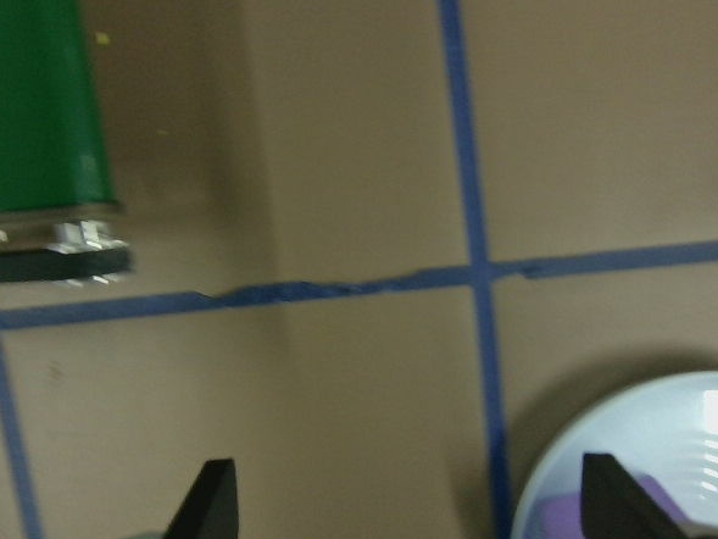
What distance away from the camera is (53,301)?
0.275 metres

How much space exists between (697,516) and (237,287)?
10.15 inches

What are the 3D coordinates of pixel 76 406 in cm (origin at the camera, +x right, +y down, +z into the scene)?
(-14.1, 6.8, 28.2)

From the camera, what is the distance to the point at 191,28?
0.257m

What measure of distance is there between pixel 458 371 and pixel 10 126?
21.9 cm

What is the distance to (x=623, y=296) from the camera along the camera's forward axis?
0.272 m

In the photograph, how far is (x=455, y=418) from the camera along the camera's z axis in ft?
0.923

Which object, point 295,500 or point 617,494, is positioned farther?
point 295,500

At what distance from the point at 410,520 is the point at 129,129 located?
0.237 metres

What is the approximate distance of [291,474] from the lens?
11.29 inches

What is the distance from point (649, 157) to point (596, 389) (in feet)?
0.377

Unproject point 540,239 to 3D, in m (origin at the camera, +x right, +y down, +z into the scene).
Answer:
(0.087, -0.014, 0.269)

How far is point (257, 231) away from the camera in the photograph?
10.63 inches

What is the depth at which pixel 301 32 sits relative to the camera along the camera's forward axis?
257mm

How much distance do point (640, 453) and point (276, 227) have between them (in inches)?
8.29

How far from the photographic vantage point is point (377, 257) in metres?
0.271

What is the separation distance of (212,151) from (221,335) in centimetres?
8.8

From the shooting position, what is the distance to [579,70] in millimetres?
258

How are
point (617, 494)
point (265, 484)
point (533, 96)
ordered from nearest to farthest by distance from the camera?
point (617, 494) → point (533, 96) → point (265, 484)

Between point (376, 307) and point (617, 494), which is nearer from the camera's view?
point (617, 494)

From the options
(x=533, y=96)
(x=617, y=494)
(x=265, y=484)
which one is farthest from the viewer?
(x=265, y=484)

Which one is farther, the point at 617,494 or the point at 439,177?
the point at 439,177

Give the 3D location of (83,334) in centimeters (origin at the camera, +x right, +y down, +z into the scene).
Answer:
(-13.4, 3.2, 27.7)
